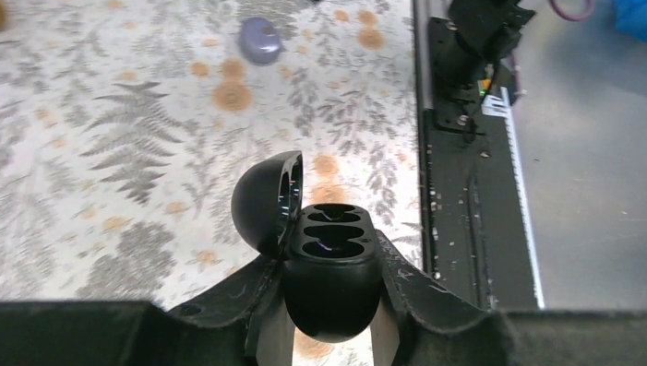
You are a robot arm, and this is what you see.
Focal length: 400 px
Q: how far away is pixel <275, 265> from the camera in this shot
(A) 196 mm (B) 105 mm
A: B
Q: Depth-wise, how much farther is pixel <584, 16> than pixel <197, 3>?
(A) 143 mm (B) 93 mm
A: A
Q: does pixel <230, 279> exceed 200 mm in distance from the camera
(A) No (B) Yes
A: A
Q: What depth does the camera see pixel <4, 100> at?
(A) 1833 mm (B) 891 mm (C) 433 mm
A: C
Q: the depth at pixel <213, 250>?
(A) 185 mm (B) 402 mm
A: B
Q: Camera-to-pixel <372, 176> range?
(A) 471 mm (B) 2701 mm (C) 1509 mm (D) 843 mm
A: A
